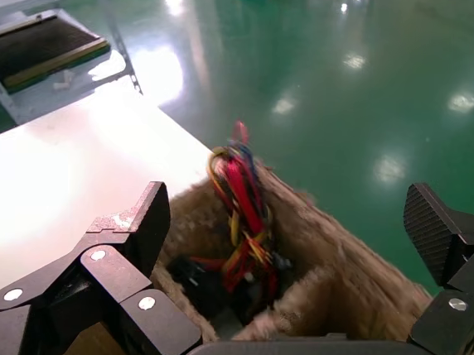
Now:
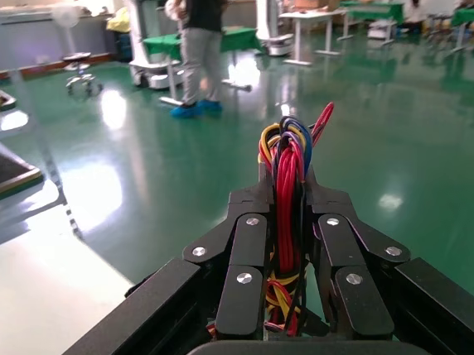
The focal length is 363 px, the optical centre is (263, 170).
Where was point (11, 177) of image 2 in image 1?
[80, 45]
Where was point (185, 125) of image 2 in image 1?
[247, 1]
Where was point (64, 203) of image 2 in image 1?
[131, 73]
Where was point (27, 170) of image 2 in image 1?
[94, 38]
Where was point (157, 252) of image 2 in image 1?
[220, 130]
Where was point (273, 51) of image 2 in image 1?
out of view
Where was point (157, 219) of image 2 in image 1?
[220, 98]
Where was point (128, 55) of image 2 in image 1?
out of view
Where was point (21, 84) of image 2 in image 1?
out of view
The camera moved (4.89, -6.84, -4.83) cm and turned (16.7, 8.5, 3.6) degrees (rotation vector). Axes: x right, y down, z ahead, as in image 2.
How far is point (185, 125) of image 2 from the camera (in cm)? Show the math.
Match in image 1: (247, 1)
Lens distortion: small
Without the rotation = (247, 1) rotated by (-16.7, -8.5, -3.6) degrees = (189, 118)
Disparity in y = 118 - 125 = -7 px, too small to triangulate
Estimated depth: about 343.6 cm
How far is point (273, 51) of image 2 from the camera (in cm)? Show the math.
Match in image 1: out of view, so can't triangulate
Estimated depth: about 657.0 cm
